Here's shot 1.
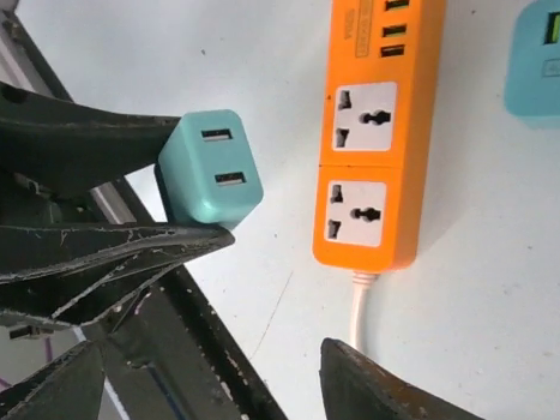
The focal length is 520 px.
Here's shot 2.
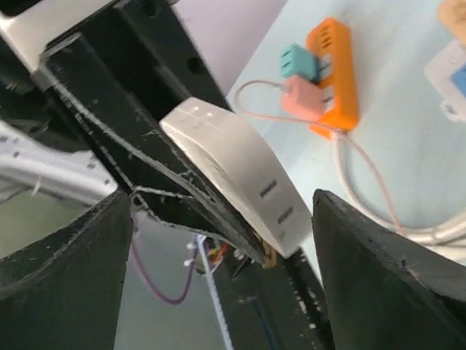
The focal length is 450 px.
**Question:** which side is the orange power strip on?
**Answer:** right

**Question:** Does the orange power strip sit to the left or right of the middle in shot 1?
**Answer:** right

